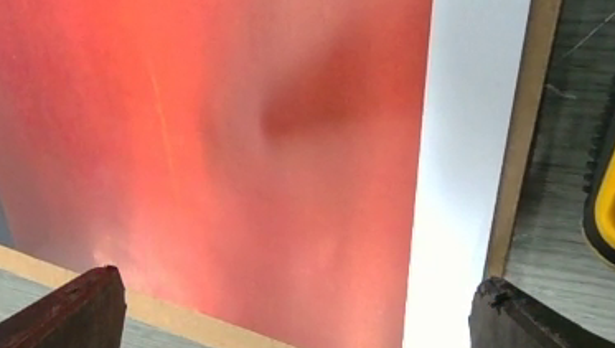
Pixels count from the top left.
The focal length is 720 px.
Q: Report the point-to-point distance between the brown backing board at (x=536, y=79) and pixel (x=355, y=177). In cm, please.
A: 4.5 cm
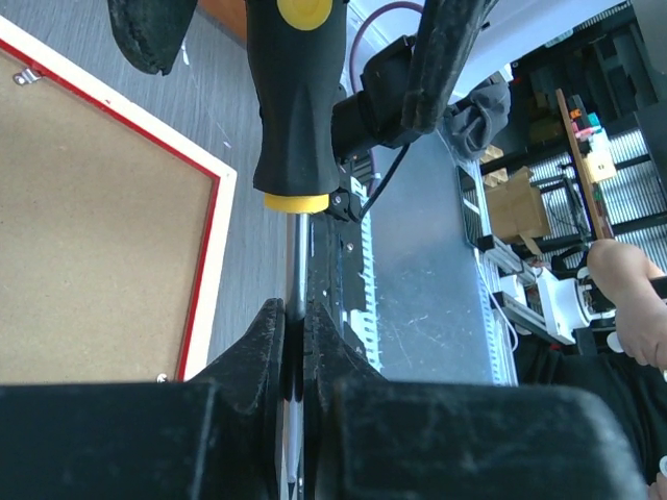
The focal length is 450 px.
Q: Report the point-to-point distance between pixel (x=189, y=85) and the handle at (x=299, y=104). In cm, please.
A: 32.7 cm
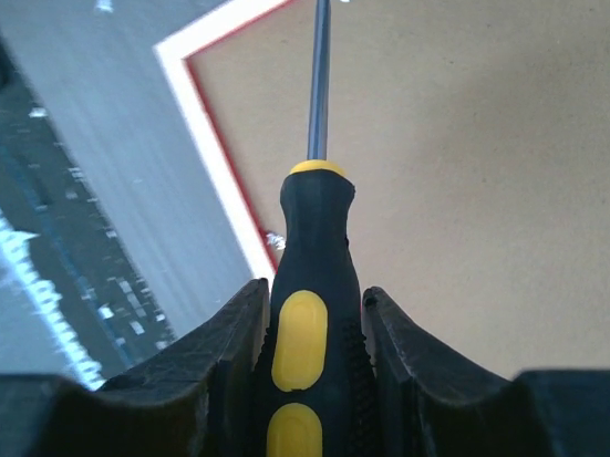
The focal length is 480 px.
Q: Report the point-to-point distance between pixel (x=358, y=326) and the screwdriver at (x=306, y=341). In cm, please.
A: 1.5 cm
